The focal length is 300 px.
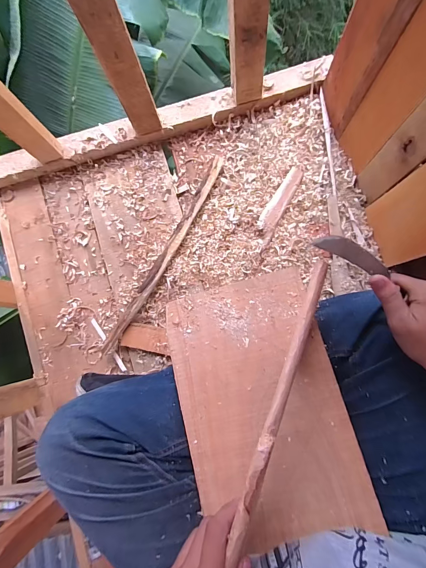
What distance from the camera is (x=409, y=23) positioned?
35.6cm

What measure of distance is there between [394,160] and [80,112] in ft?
3.798

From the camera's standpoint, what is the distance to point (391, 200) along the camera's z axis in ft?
1.599

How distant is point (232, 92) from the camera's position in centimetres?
59.0

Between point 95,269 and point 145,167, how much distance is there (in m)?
0.230

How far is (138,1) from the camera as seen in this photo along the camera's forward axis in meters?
0.982

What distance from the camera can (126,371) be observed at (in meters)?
0.585

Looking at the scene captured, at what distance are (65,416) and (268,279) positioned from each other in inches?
12.47

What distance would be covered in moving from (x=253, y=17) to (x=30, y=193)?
51.3 centimetres

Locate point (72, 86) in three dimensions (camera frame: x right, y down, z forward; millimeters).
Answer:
(-524, -738, 1136)

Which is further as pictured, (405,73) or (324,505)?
(405,73)

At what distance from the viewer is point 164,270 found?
1.930ft

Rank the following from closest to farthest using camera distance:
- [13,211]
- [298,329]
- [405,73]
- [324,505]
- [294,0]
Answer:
[298,329] → [324,505] → [405,73] → [13,211] → [294,0]

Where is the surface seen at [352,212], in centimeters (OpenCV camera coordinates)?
(26.1, -13.5, 56.9)

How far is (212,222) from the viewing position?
60.0 cm

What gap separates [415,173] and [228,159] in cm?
33.1

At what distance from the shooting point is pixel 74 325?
1.964 feet

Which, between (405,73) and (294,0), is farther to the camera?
(294,0)

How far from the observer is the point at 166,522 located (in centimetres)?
36.9

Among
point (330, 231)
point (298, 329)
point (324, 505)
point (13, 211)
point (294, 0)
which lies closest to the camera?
point (298, 329)

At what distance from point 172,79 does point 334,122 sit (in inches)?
54.84

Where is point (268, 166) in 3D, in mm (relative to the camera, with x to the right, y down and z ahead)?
(110, -234, 602)
